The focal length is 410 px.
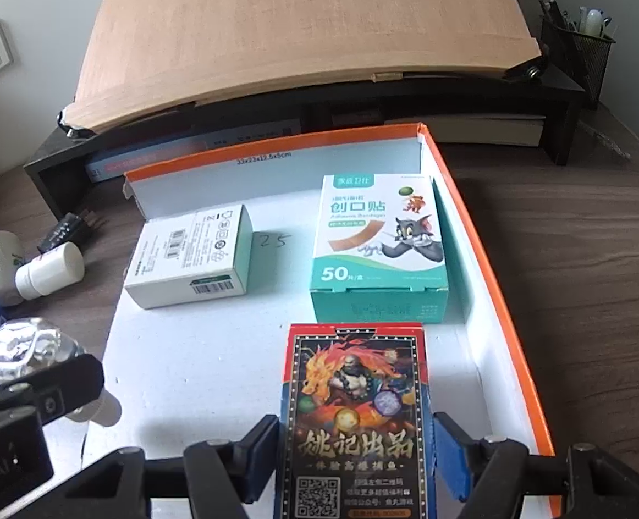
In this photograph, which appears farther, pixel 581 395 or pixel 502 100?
pixel 502 100

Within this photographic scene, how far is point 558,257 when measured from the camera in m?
0.240

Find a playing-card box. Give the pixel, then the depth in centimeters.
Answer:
(357, 418), 12.9 centimeters

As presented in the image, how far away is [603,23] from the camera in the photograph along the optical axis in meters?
0.313

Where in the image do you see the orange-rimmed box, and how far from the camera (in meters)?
(494, 291), 0.169 meters

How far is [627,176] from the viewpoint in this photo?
0.298 m

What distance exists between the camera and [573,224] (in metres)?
0.260

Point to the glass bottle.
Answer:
[23,349]

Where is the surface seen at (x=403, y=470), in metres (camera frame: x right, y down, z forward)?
(0.026, 0.066, 0.115)

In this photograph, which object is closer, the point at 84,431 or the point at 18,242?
the point at 84,431

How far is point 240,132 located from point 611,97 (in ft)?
1.686

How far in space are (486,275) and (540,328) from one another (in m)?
0.065

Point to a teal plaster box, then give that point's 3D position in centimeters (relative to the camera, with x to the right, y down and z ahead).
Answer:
(381, 247), at (3.2, -0.7, 21.6)

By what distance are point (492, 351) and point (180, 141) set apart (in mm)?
330

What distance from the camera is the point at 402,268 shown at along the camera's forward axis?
0.205 m

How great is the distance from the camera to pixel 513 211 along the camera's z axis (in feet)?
0.905

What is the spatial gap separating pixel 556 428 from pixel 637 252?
164 millimetres

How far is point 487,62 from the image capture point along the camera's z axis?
24.9 cm

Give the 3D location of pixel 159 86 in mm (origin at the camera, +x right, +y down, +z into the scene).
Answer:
(-121, -134, 276)

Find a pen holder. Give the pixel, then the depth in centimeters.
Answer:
(579, 58), 35.5 centimeters

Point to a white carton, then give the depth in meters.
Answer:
(191, 255), 0.242 meters

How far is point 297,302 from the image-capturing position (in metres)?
0.238

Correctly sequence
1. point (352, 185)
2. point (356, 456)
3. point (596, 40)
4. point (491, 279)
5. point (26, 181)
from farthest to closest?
point (26, 181) > point (596, 40) > point (352, 185) > point (491, 279) > point (356, 456)
